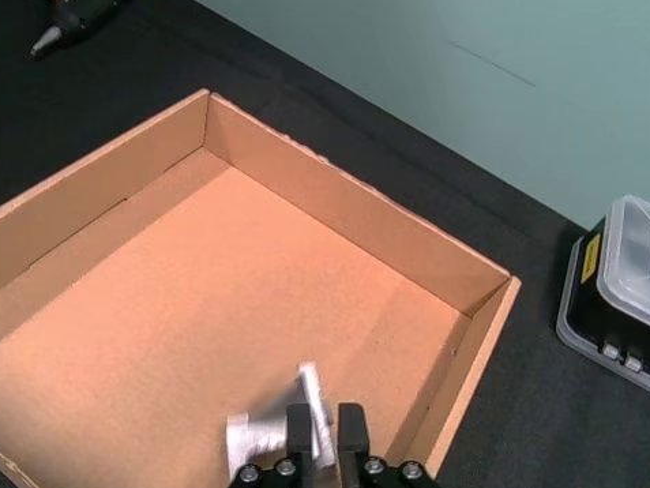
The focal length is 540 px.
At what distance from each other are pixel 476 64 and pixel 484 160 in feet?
0.403

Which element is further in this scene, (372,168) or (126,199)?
(372,168)

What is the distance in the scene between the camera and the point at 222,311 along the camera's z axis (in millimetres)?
257

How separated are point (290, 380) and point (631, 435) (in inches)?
6.94

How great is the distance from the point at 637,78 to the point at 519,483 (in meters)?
0.469

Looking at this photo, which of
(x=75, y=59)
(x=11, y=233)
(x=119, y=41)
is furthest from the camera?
(x=119, y=41)

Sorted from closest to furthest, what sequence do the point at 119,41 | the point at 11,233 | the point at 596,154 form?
the point at 11,233 < the point at 119,41 < the point at 596,154

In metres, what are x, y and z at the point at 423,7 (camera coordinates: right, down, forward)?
(0.113, -0.274, 0.626)

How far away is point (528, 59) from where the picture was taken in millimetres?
598

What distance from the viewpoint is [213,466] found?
209 millimetres

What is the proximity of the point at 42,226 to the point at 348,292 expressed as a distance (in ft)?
0.504

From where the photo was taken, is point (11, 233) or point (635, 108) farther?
point (635, 108)

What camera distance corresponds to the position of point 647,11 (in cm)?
51.9

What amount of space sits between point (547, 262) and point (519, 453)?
0.136 metres

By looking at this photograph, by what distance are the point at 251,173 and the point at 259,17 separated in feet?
1.717

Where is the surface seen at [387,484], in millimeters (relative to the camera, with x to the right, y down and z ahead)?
(15, 58, 131)

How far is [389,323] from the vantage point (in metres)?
0.281

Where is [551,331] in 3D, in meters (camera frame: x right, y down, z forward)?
(0.126, 0.049, 0.311)

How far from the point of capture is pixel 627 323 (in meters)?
0.281

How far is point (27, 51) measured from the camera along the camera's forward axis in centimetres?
34.2

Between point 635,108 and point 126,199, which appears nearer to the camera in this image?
point 126,199

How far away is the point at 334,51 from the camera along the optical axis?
722 millimetres

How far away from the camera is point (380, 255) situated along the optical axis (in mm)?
306
